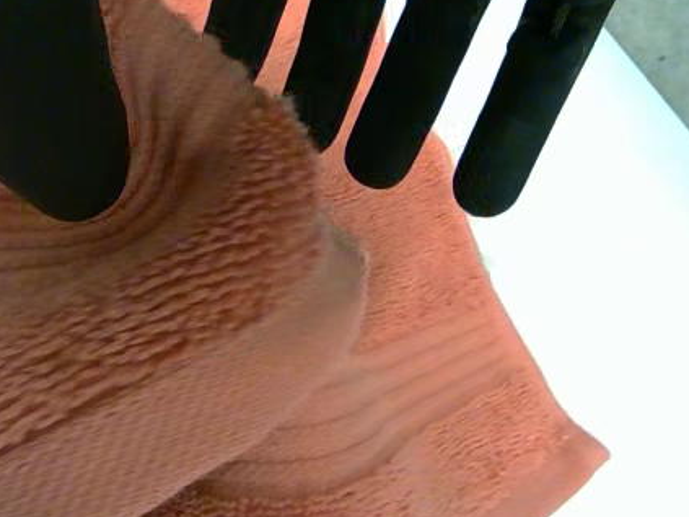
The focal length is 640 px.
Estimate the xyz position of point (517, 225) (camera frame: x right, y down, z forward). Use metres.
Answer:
(0.079, -0.015, 0.307)

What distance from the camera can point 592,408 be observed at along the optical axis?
27.8 centimetres

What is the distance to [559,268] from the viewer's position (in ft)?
1.025

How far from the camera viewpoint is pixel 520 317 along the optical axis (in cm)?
27.4

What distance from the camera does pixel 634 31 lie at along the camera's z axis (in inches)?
22.20

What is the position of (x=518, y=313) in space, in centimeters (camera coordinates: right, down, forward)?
(7.1, 2.2, 27.5)

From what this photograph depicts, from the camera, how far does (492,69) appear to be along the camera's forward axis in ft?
1.233

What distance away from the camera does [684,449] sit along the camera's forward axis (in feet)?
1.004

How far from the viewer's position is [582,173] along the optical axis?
38.0cm

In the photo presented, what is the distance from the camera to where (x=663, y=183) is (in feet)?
1.510

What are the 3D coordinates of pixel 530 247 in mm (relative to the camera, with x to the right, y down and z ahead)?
(84, -6, 305)

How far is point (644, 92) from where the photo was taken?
547 millimetres

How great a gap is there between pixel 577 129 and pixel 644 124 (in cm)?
12.5
